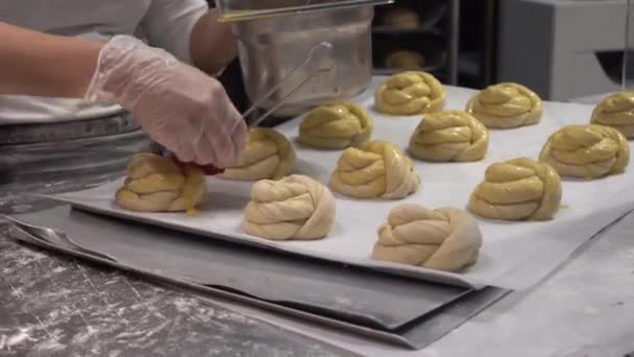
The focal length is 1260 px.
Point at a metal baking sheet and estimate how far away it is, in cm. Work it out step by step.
Position in the image: (253, 269)
Opposite edges: (16, 216), (463, 294)
Size in pixels = √((463 - 16)² + (294 - 216)²) = 454 px
True size ≈ 41.7 cm
Distance = focal length · true size / size in pixels = 1260 · 41.7 / 454 = 115.7 cm
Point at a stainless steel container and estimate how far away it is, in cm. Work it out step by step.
Position in the image: (293, 49)
Opposite edges: (242, 67), (371, 45)
Size in pixels = √((371 - 242)² + (67 - 45)²) = 131 px
True size ≈ 14.2 cm
Distance = focal length · true size / size in pixels = 1260 · 14.2 / 131 = 136.6 cm
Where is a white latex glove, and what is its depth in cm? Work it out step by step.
Position in the image: (170, 102)
Opposite edges: (99, 54), (241, 150)
Size in pixels = √((241 - 99)² + (150 - 54)²) = 171 px
True size ≈ 17.2 cm
Distance = focal length · true size / size in pixels = 1260 · 17.2 / 171 = 126.7 cm
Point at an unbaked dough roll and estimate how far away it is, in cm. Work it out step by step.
Position in the image: (429, 238)
Opposite edges: (379, 235), (481, 240)
Size in pixels = √((481 - 379)² + (240 - 235)²) = 102 px
True size ≈ 9.3 cm
Distance = focal length · true size / size in pixels = 1260 · 9.3 / 102 = 114.9 cm
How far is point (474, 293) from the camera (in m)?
1.10
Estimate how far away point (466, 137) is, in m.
1.47
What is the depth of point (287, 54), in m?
1.36
